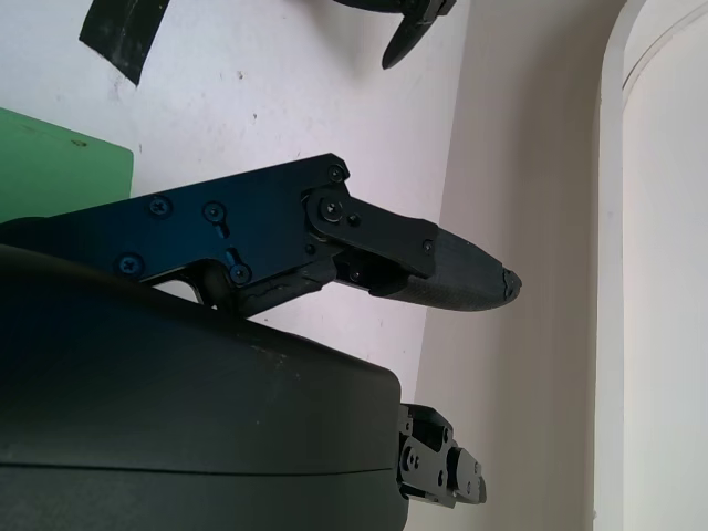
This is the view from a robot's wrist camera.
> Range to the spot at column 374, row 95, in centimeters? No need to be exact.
About 46 cm.
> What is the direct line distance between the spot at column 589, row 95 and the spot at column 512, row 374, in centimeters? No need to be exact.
It comes to 62 cm.
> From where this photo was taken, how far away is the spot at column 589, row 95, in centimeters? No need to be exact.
Depth: 93 cm.
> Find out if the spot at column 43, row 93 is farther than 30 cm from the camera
no
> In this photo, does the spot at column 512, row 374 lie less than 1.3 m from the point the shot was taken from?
yes
